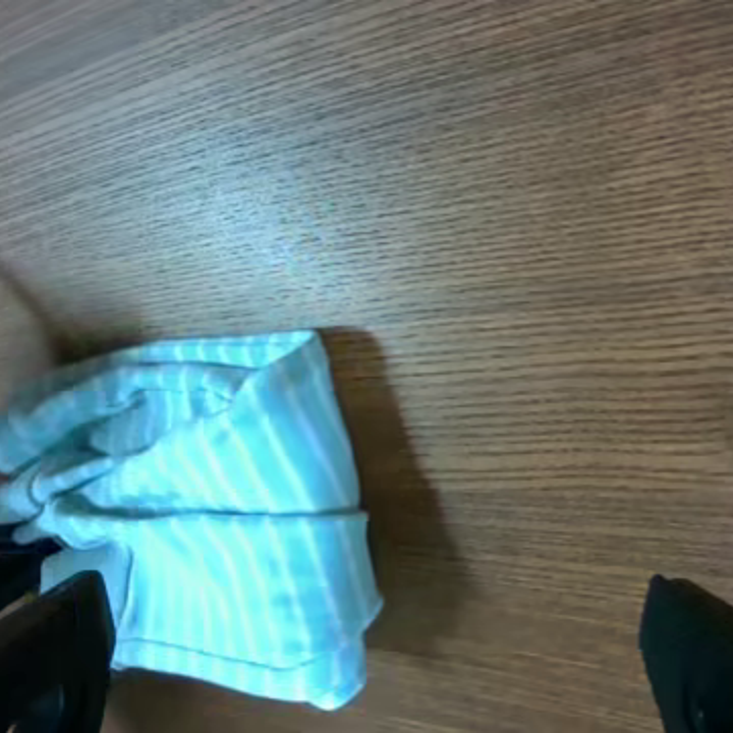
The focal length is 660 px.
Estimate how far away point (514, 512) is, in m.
0.191
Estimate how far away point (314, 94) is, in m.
0.192
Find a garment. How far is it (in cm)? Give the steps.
Position in the image: (170, 446)
Edge pixels: (141, 347), (199, 678)
Apparent span = √((199 - 141)² + (678 - 347)²) = 336 px
Actual span ≈ 11.2 cm
Distance = focal length · actual span / apparent span = 660 · 11.2 / 336 = 22.0 cm
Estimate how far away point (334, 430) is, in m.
0.202
